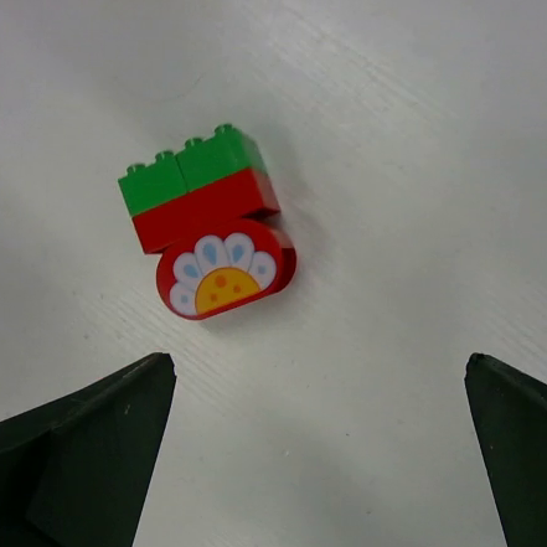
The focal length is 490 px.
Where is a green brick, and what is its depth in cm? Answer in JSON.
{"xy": [149, 186], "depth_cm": 22.6}
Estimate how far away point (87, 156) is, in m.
0.263
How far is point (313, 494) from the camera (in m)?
0.259
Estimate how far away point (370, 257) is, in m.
0.243
